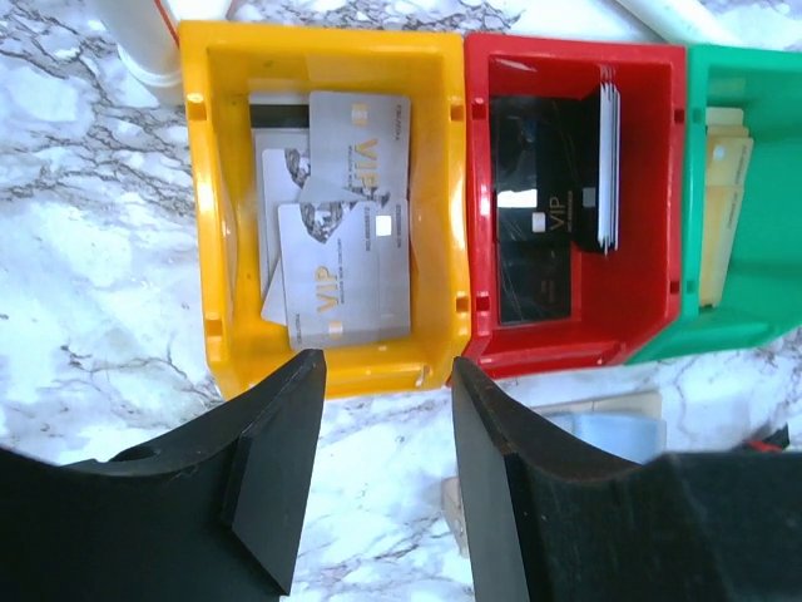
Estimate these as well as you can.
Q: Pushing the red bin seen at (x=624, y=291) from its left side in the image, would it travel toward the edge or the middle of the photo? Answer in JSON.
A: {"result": "the edge"}
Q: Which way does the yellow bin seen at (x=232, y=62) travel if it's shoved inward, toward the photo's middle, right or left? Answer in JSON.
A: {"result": "right"}
